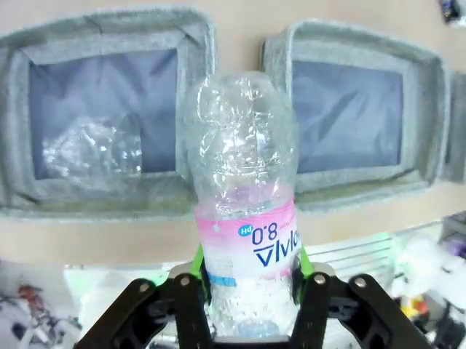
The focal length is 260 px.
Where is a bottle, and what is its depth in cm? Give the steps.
Location: (242, 138)
Edges: (195, 210), (292, 201)
Apparent span = sqrt((292 - 195)^2 + (210 - 201)^2) = 97 px
Real span ≈ 4.3 cm
Depth = focal length * real span / apparent span = 260 * 4.3 / 97 = 11.5 cm
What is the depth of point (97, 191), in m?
0.314
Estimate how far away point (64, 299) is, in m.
1.281
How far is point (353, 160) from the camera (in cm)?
37.2
